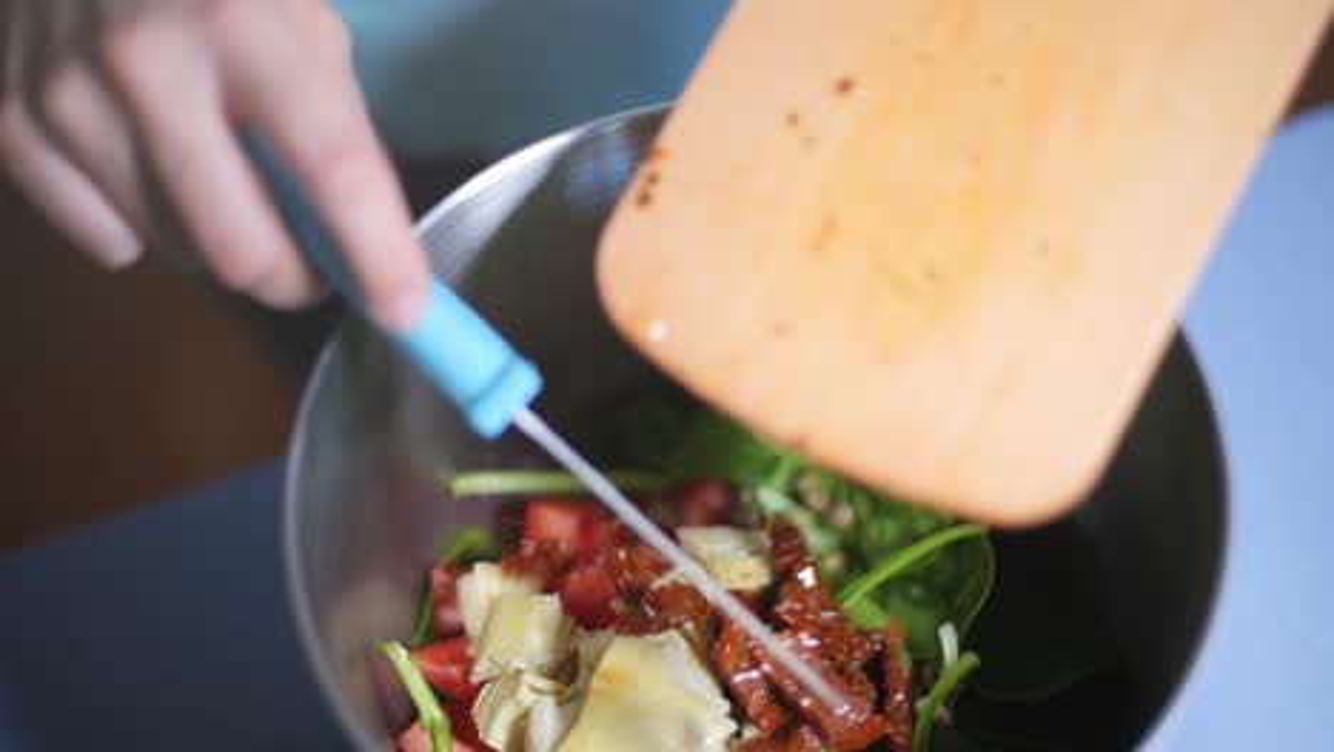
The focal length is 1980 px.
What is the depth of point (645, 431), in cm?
52.0
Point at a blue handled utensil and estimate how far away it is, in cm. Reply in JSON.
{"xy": [500, 394], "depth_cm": 41.3}
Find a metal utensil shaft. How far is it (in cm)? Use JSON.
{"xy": [674, 554], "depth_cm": 45.1}
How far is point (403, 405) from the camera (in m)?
0.470
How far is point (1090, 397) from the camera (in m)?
0.405
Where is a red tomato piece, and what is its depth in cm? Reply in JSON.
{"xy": [565, 522], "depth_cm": 50.0}
